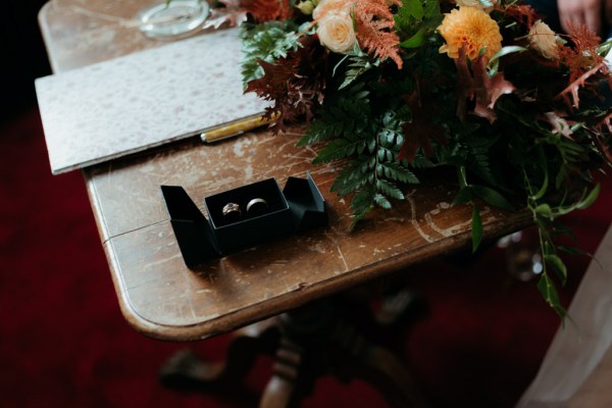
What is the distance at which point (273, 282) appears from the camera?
2.35ft

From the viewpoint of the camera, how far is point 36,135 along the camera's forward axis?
2.12 metres

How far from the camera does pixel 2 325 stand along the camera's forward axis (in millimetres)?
1579

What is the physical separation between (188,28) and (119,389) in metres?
0.85

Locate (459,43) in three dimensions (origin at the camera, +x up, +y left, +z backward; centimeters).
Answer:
(19, -18, -71)

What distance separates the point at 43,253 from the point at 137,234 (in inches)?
43.9

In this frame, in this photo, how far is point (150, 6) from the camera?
1236 millimetres

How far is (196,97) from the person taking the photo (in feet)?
3.21

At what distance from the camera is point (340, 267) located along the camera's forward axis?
2.36ft

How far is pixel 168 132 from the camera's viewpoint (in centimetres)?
92

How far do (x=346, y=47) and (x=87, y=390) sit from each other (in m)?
1.08

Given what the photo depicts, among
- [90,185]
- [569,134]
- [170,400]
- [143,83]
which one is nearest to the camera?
[569,134]

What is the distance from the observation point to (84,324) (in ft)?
5.14

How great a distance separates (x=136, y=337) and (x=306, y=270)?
95cm

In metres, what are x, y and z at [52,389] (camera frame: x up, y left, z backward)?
(-0.44, 0.60, -1.44)

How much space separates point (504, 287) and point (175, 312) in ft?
3.66

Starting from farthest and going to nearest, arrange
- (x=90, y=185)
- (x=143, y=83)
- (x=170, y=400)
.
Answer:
1. (x=170, y=400)
2. (x=143, y=83)
3. (x=90, y=185)

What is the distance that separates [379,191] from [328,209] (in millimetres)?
71

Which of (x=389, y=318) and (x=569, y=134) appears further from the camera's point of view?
(x=389, y=318)

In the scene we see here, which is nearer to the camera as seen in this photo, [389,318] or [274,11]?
[274,11]

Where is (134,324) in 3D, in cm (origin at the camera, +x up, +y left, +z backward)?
(-14, 20, -69)

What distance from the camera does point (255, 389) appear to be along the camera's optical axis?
1438 mm
